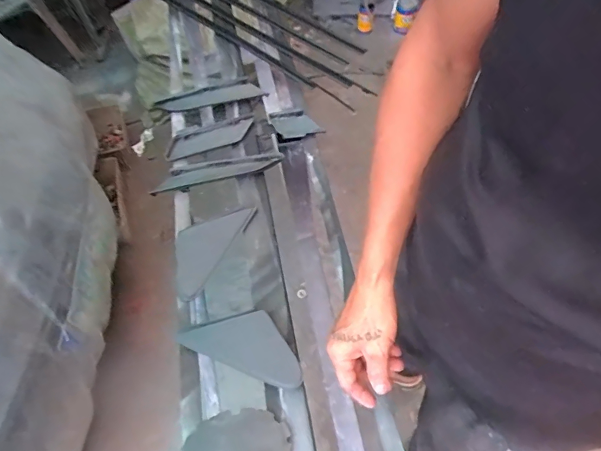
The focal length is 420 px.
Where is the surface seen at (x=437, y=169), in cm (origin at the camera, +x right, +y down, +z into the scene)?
(12.6, -5.2, 39.1)

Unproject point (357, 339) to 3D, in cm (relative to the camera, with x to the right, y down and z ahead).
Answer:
(6.1, 12.0, 44.8)

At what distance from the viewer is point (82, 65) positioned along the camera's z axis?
1946 mm

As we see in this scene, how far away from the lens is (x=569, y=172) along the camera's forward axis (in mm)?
232

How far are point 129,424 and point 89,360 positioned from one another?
34.4cm

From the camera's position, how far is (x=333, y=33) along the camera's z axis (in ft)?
6.495

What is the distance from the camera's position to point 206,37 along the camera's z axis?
1834 millimetres

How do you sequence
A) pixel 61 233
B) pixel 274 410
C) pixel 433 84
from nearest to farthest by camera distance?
pixel 433 84
pixel 274 410
pixel 61 233

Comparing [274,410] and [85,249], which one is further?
[85,249]

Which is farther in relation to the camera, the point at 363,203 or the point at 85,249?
the point at 363,203

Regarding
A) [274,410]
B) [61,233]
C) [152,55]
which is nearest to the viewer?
[274,410]

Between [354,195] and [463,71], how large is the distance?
1273 mm

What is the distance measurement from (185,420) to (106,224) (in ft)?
2.626

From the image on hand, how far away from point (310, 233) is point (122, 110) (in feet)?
3.686

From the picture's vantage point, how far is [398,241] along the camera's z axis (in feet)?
1.441

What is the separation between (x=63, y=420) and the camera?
2.937ft

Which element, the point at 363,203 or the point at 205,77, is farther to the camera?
the point at 363,203

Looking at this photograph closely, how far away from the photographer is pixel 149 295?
54.90 inches

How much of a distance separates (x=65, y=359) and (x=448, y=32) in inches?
37.87

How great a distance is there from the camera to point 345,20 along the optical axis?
2.051 m

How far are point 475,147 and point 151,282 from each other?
1290 millimetres

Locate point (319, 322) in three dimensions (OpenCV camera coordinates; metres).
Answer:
(0.047, 0.243, 1.058)

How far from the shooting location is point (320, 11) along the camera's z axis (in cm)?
202.9
